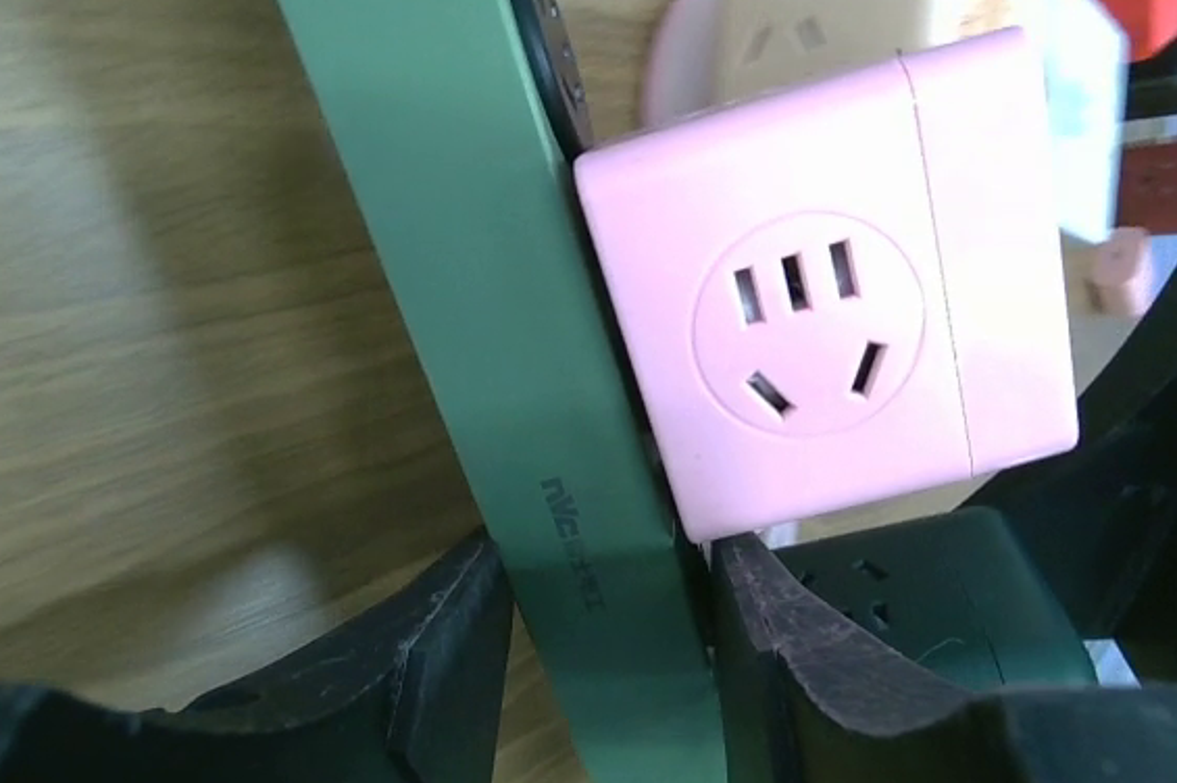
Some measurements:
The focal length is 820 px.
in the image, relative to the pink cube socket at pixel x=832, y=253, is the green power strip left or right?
Left
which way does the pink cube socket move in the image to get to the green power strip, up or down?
Up
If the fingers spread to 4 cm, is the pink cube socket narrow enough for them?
No
